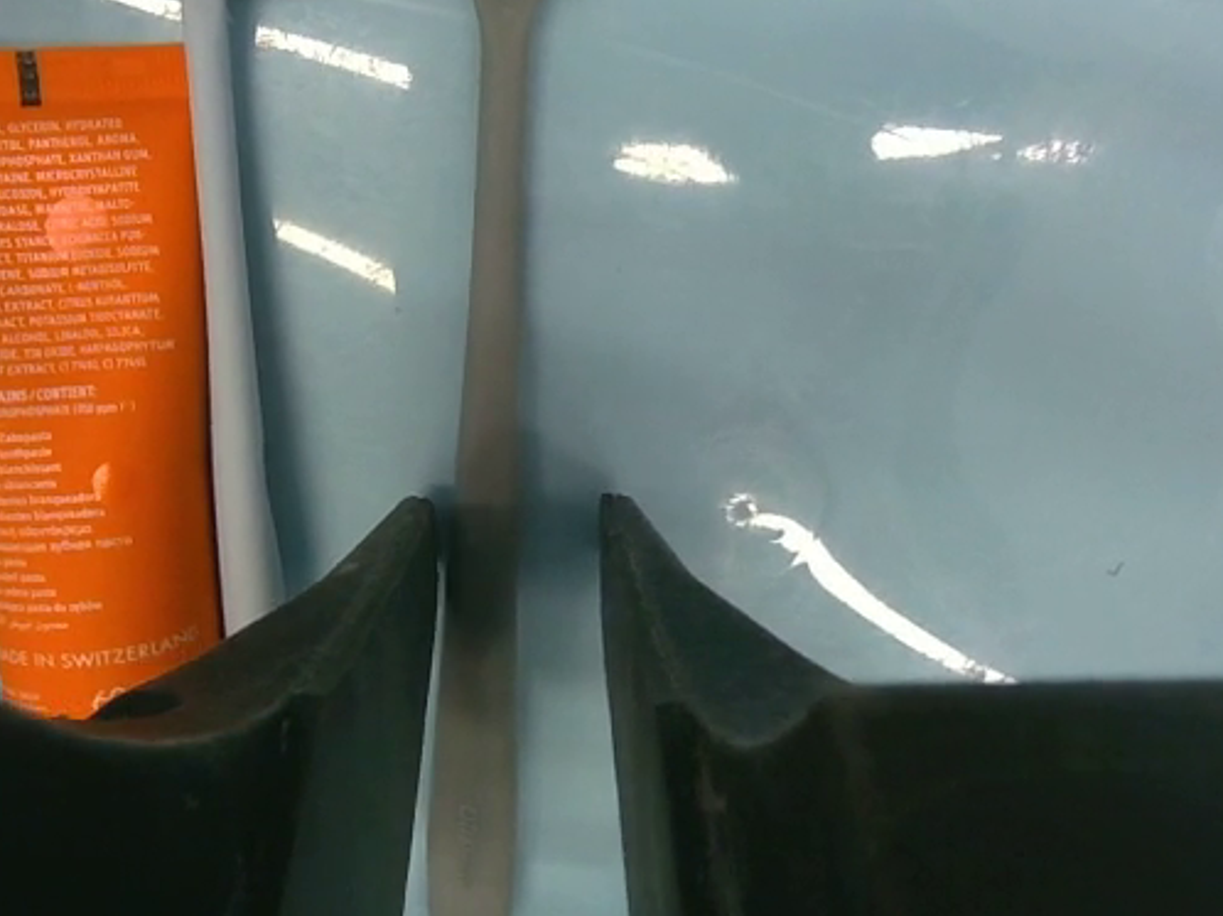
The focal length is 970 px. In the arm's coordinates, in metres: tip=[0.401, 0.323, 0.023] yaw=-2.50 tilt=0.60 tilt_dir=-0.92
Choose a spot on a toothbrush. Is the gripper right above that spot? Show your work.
Toothbrush: pixel (472, 826)
Where the gripper would land: (522, 518)
Gap right in the image ~ -0.009 m
Gap up in the image ~ -0.054 m
Image right, in the arm's axes = (cos(yaw), sin(yaw)) = (cos(-2.50), sin(-2.50)) = (-0.801, -0.598)
Image up, in the arm's axes = (-sin(yaw), cos(yaw)) = (0.598, -0.801)
Move = gap right * image right + gap up * image up = -0.009 * (-0.801, -0.598) + (-0.054) * (0.598, -0.801) = (-0.025, 0.049) m
Goal = tip + move = (0.401, 0.323) + (-0.025, 0.049) = (0.376, 0.372) m
Length of the move = sqrt((-0.025)**2 + 0.049**2) = 0.055 m
Lined up (within 0.02 m)? 0.055 >= 0.02, so no
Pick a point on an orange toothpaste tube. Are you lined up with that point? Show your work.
Orange toothpaste tube: pixel (30, 170)
Where the gripper would land: (522, 518)
Gap right in the image ~ -0.063 m
Gap up in the image ~ 0.054 m
Image right, in the arm's axes = (cos(yaw), sin(yaw)) = (cos(-2.50), sin(-2.50)) = (-0.801, -0.598)
Image up, in the arm's axes = (-sin(yaw), cos(yaw)) = (0.598, -0.801)
Move = gap right * image right + gap up * image up = -0.063 * (-0.801, -0.598) + 0.054 * (0.598, -0.801) = (0.083, -0.006) m
Goal = tip + move = (0.401, 0.323) + (0.083, -0.006) = (0.484, 0.317) m
Length of the move = sqrt(0.083**2 + (-0.006)**2) = 0.083 m
Lined up (within 0.02 m)? 0.083 >= 0.02, so no
